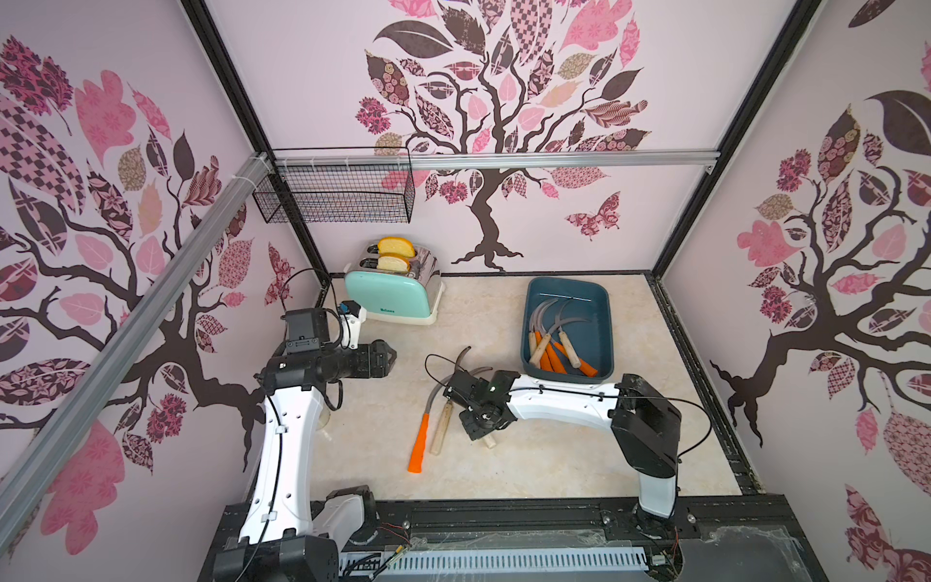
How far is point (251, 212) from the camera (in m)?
0.859
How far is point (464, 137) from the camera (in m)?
0.918
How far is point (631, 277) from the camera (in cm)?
124.3
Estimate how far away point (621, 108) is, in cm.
86.6
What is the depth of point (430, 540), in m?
0.744
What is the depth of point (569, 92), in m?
0.837
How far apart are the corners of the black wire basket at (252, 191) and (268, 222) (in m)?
0.079
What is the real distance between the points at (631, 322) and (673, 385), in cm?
22.7
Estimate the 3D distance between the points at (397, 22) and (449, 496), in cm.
102.4
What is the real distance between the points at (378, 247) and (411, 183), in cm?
20.8
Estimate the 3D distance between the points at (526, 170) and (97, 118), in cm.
86.0
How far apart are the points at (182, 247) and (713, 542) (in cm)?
121.5
